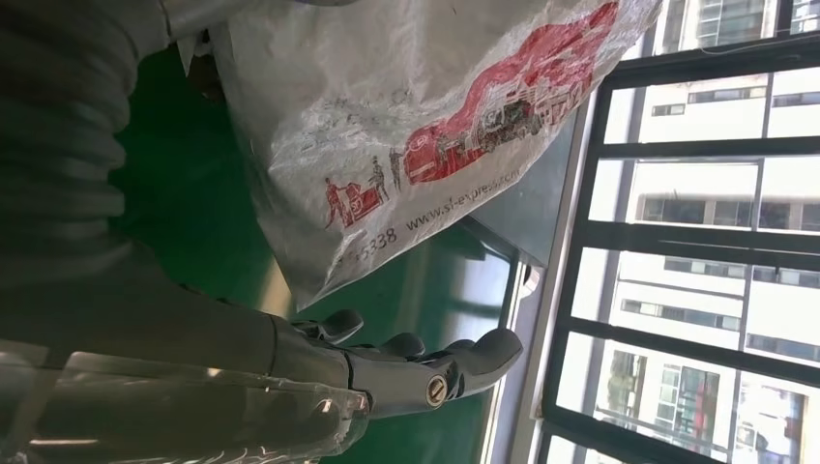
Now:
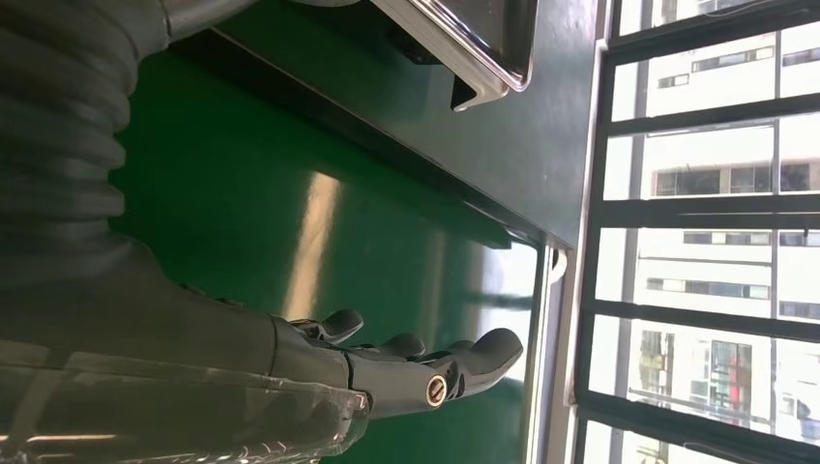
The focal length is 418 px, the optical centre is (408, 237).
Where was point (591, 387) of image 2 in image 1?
[558, 402]
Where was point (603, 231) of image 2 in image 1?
[585, 250]
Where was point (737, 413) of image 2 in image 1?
[699, 440]
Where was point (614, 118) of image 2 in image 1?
[606, 140]
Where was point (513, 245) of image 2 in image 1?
[488, 257]
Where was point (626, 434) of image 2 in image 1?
[588, 452]
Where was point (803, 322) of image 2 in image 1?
[768, 356]
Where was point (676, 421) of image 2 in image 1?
[639, 444]
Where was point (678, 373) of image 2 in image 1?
[646, 396]
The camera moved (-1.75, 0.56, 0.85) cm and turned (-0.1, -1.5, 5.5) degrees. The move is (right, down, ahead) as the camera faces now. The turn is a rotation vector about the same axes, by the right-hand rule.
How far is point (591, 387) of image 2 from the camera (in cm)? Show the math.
Match in image 1: (558, 402)
Lens distortion: small
Corrected for the turn = (558, 402) rotated by (0.1, 1.5, -5.5) degrees = (586, 387)
Parallax in x = 586 - 591 = -5 px, too small to triangulate
Depth by eye ~ 199.7 cm
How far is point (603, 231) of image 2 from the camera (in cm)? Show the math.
Match in image 1: (585, 250)
Lens distortion: small
Corrected for the turn = (585, 250) rotated by (0.1, 1.5, -5.5) degrees = (598, 232)
Parallax in x = 598 - 603 = -5 px, too small to triangulate
Depth by eye ~ 231.7 cm
